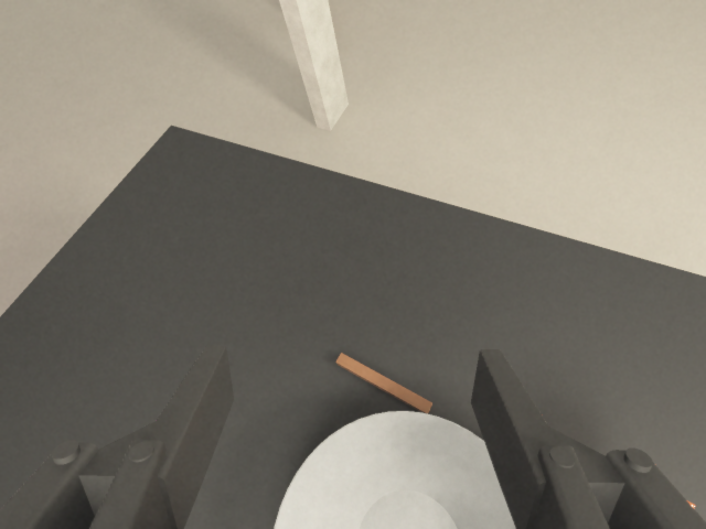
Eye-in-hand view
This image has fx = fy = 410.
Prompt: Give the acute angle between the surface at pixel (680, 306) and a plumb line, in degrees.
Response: 90 deg

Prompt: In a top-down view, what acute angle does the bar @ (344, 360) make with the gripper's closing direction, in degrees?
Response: 30 deg

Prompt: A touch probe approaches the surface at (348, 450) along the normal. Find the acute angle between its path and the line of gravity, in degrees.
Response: 43 deg

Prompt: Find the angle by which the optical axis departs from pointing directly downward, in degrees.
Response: 30 deg

